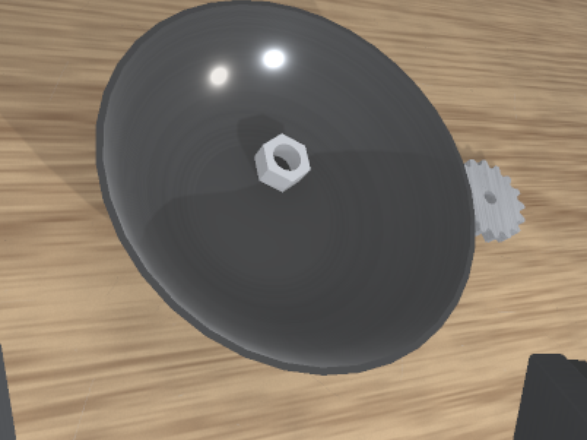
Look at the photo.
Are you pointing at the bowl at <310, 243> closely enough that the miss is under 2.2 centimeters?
no
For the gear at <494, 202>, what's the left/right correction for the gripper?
right 15 centimeters
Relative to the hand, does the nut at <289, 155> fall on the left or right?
right
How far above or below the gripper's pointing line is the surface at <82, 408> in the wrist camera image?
down 8 centimeters
